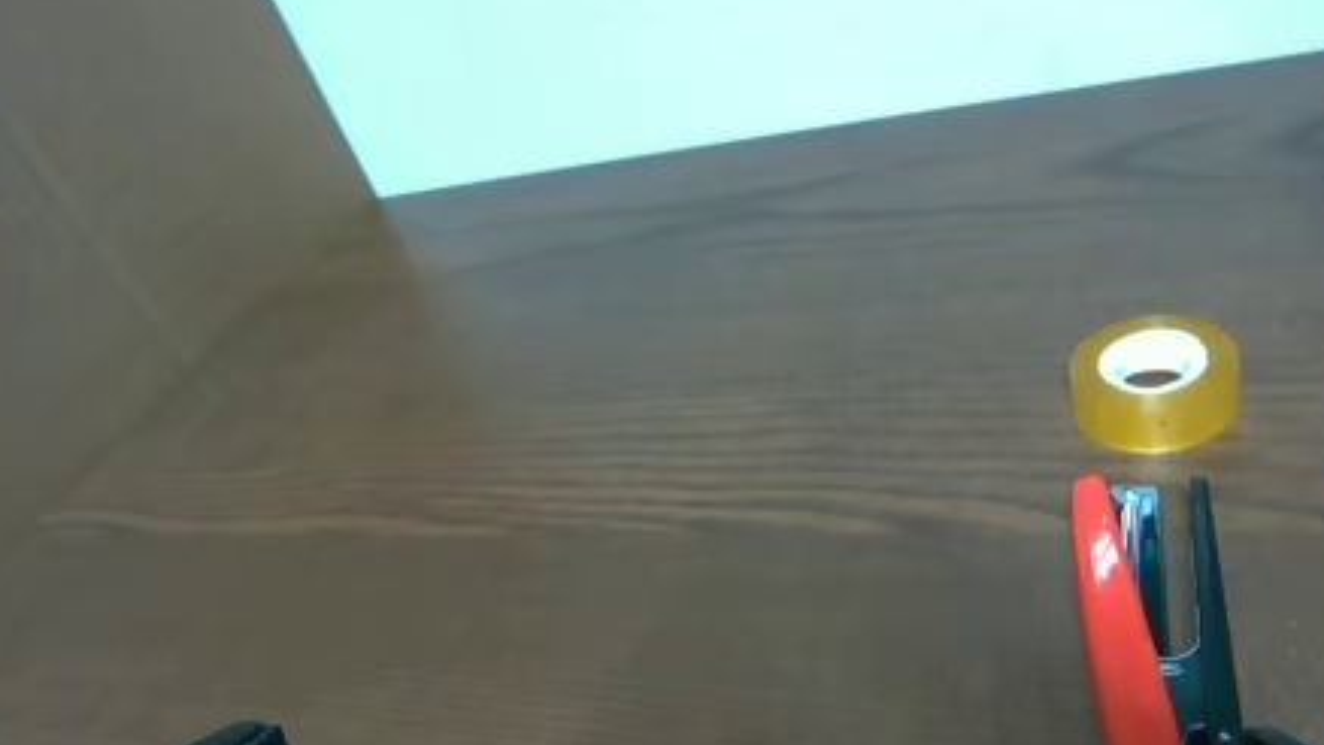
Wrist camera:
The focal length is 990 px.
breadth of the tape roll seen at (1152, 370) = 5 centimeters
